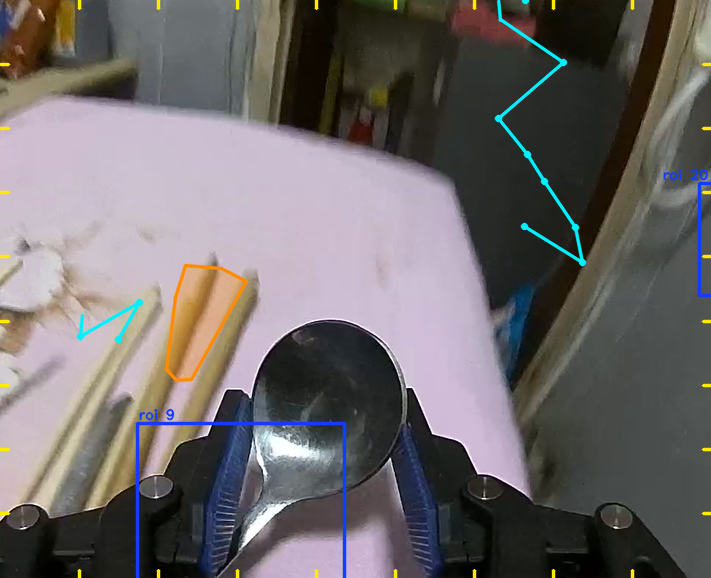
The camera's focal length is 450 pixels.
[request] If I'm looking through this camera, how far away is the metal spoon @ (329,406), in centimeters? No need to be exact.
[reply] 10 centimetres
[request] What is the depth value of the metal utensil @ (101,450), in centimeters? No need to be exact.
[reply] 14 centimetres
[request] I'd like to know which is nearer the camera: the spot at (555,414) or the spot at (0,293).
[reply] The spot at (0,293)
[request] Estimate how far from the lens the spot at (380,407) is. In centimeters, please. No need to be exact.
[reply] 10 centimetres
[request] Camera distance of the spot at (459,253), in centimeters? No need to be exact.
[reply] 31 centimetres
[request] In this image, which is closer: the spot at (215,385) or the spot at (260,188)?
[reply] The spot at (215,385)
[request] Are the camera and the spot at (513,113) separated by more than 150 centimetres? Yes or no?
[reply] No
